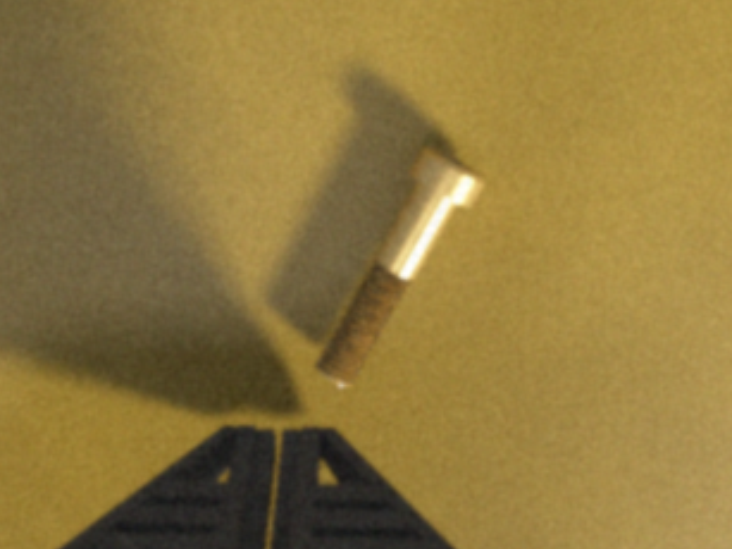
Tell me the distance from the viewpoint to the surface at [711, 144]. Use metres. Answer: Approximately 0.113 metres.
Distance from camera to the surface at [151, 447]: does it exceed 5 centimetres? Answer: Yes.
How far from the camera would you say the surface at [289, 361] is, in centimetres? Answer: Approximately 11.9 centimetres.
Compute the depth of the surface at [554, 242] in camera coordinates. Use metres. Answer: Approximately 0.116 metres.
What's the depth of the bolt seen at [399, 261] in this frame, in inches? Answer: Approximately 4.3 inches.
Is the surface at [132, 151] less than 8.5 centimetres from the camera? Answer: No.
